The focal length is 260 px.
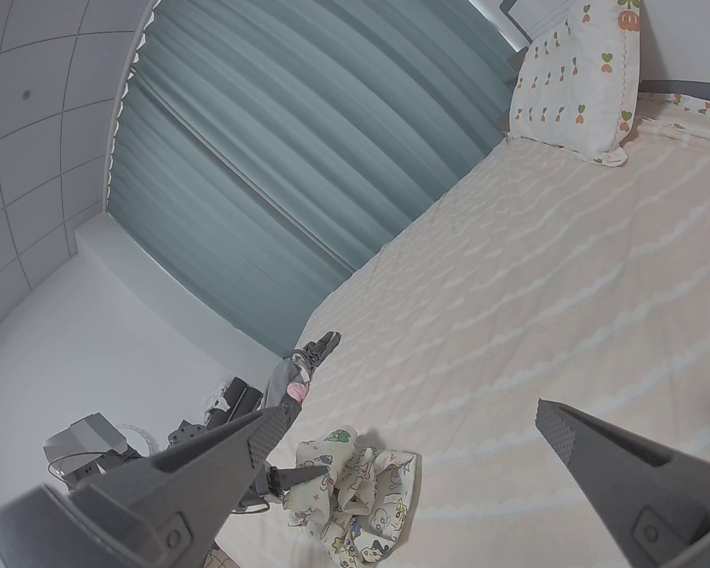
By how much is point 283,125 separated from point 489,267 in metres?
1.540

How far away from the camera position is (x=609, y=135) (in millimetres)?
324

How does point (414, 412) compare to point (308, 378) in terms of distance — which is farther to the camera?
point (308, 378)

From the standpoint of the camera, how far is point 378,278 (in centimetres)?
112.8

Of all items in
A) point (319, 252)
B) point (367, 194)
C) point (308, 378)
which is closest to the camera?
point (308, 378)

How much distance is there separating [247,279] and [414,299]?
199.3cm

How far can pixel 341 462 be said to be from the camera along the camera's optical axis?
386mm

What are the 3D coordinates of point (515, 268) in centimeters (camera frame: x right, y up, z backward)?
(29.2, 2.9, -42.7)

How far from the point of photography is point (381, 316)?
0.833 meters

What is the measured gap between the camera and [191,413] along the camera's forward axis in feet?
7.573

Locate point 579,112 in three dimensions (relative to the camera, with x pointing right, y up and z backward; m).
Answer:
(0.458, 0.370, -0.365)

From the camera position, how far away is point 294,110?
140.5 centimetres

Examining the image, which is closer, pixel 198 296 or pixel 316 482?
pixel 316 482

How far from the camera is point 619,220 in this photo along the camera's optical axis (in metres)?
0.264

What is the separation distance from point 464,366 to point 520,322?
0.374 ft

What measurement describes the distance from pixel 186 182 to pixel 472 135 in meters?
2.118

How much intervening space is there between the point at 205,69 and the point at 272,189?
37.96 inches

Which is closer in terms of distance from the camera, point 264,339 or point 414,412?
point 414,412

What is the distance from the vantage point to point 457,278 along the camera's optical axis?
578 mm

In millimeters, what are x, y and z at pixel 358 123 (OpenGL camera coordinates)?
(-9, 900, -1363)

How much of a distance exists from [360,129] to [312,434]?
147.2 centimetres

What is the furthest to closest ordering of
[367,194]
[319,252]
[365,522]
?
[319,252]
[367,194]
[365,522]

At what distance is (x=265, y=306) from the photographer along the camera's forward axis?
98.17 inches
